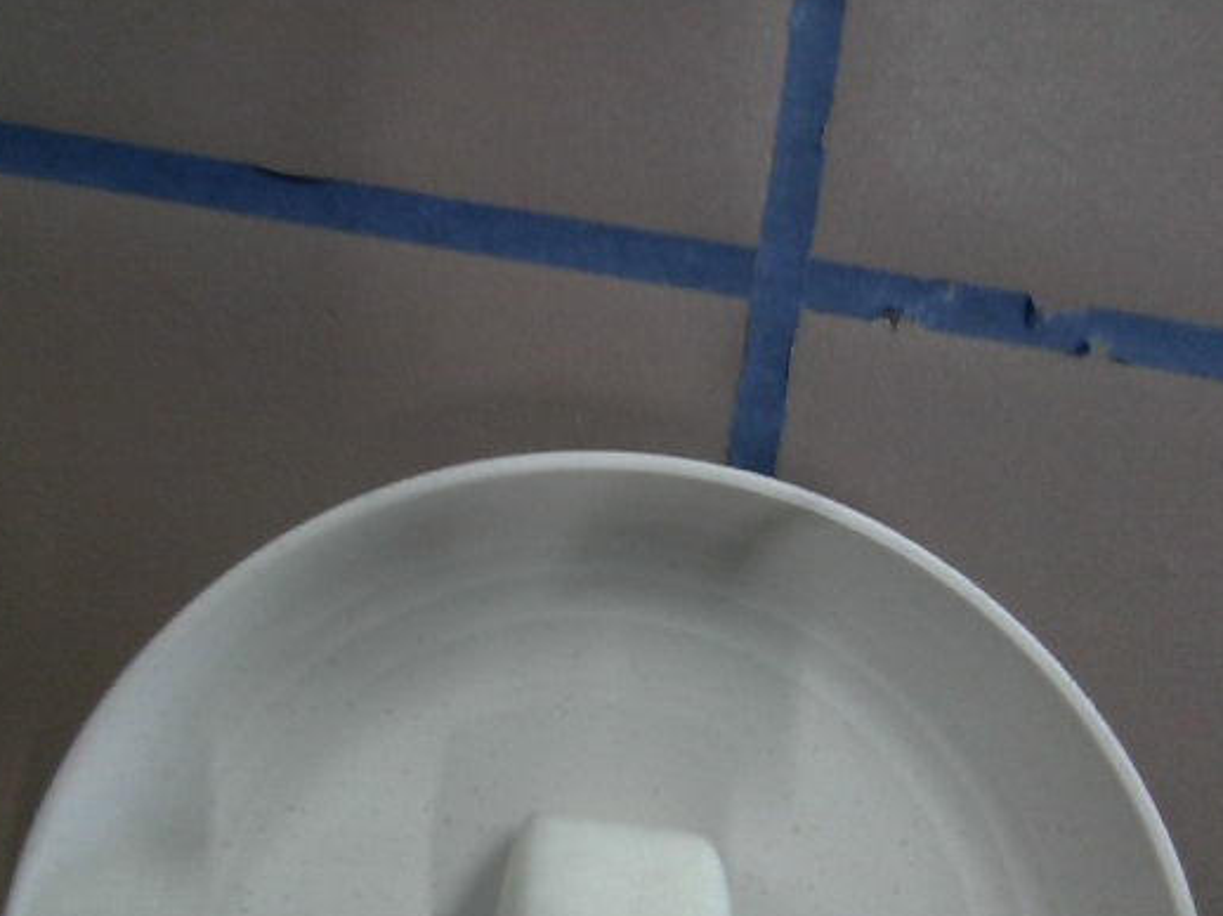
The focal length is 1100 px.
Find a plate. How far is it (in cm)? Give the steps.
Position in the image: (612, 636)
Opposite edges: (62, 768), (1132, 768)
Span in the image = 1132 - 62 = 1070 px
True span: about 17.5 cm
Distance from the camera = focal length * true span / span in the image = 1100 * 17.5 / 1070 = 18.0 cm
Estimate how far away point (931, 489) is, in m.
0.206
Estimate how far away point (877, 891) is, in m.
0.197
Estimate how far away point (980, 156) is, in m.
0.209
